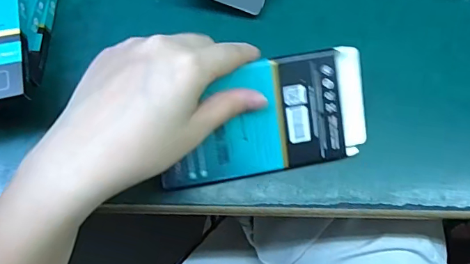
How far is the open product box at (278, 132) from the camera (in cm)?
29.9
